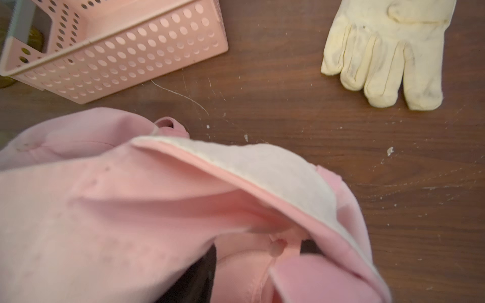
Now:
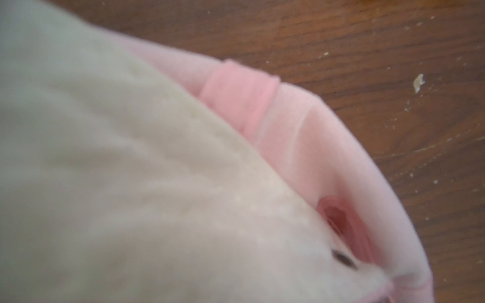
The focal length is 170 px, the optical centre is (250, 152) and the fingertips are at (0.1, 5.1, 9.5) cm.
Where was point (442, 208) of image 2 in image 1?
[398, 221]
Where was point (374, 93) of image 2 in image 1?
[364, 151]
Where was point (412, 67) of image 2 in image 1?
[387, 142]
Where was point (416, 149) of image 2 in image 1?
[385, 184]
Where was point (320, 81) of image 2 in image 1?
[336, 140]
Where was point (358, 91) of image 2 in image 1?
[355, 148]
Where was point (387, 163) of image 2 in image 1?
[367, 188]
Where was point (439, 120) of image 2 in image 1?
[400, 172]
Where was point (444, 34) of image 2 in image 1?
[407, 130]
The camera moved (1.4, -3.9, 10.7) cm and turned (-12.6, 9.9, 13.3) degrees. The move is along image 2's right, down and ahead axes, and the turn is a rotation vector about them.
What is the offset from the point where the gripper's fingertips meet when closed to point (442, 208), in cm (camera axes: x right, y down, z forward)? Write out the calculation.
Match in image 1: (398, 221)
Lens distortion: small
Without the rotation = (398, 221) rotated by (12.6, -9.9, -13.3) degrees = (354, 149)
Parallax in x = 354 - 442 = -88 px
Pixels from centre = 354 - 250 = 104 px
Depth = (focal length × move right - pixels from centre × move ahead) / parallax = (170 × 1.4 - 104 × 10.7) / (-88) = (238 - 1112.8) / (-88) = -874.8 / (-88) = 9.9 cm
Right of the camera ≈ 11.2 cm
Down from the camera ≈ 3.1 cm
Offset = (right, down, depth) - fingertips = (11.2, 3.1, 9.9) - (0.1, 5.1, 9.5) = (11.1, -2.0, 0.4) cm
Between the fingers? no
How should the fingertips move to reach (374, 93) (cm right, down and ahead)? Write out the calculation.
Match in image 1: (364, 151)
Lens distortion: small
Without the rotation = (364, 151) rotated by (12.6, -9.9, -13.3) degrees = (322, 93)
Parallax in x = 322 - 374 = -52 px
Pixels from centre = 322 - 250 = 72 px
Depth = (focal length × move right - pixels from centre × move ahead) / parallax = (170 × 1.4 - 72 × 10.7) / (-52) = (238 - 770.4) / (-52) = -532.4 / (-52) = 10.2 cm
Right of the camera ≈ 7.4 cm
Down from the camera ≈ -3.3 cm
Offset = (right, down, depth) - fingertips = (7.4, -3.3, 10.2) - (0.1, 5.1, 9.5) = (7.3, -8.4, 0.7) cm
Between the fingers? no
